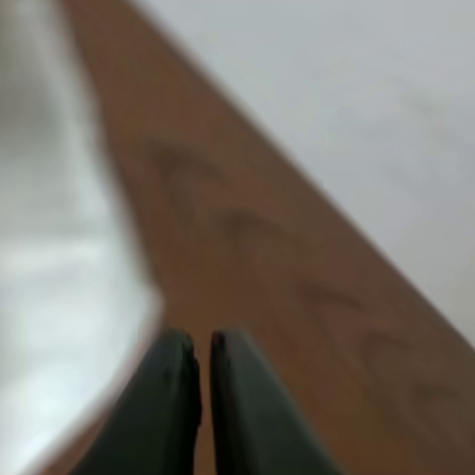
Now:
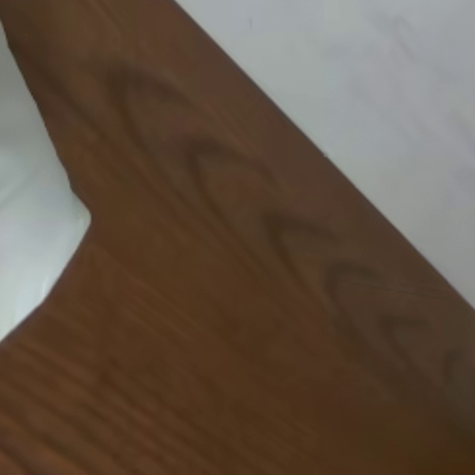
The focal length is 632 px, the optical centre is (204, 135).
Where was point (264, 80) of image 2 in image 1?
[299, 156]
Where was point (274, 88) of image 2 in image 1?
[308, 163]
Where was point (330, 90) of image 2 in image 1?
[363, 166]
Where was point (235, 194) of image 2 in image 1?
[273, 267]
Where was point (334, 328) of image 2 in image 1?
[368, 400]
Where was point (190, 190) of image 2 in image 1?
[231, 264]
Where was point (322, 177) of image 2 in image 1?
[354, 248]
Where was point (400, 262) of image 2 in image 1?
[430, 332]
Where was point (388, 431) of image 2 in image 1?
out of view
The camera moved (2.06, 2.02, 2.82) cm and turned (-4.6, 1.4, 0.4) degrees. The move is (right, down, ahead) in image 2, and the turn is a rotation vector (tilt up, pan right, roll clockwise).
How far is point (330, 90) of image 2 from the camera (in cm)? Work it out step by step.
In image 1: (363, 166)
Lens distortion: small
Without the rotation = (363, 166) rotated by (4.6, -1.4, -0.4) degrees = (347, 114)
Shift in y = 114 - 90 = 24 px
Pixels from centre = 114 - 135 = -21 px
Depth = (focal length * move down - pixels from centre * move ahead) / shift = (632 * 2.02 - (-21) * 2.82) / 24 = (1276.64 - (-59.22)) / 24 = 1335.86 / 24 = 55.7 cm
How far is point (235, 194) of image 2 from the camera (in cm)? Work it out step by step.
In image 1: (273, 267)
Lens distortion: small
Without the rotation = (273, 267) rotated by (4.6, -1.4, -0.4) degrees = (257, 214)
Shift in x = 257 - 235 = 22 px
Pixels from centre = 257 - 204 = 53 px
Depth = (focal length * move right - pixels from centre * move ahead) / shift = (632 * 2.06 - 53 * 2.82) / 22 = (1301.92 - 149.46) / 22 = 1152.46 / 22 = 52.4 cm
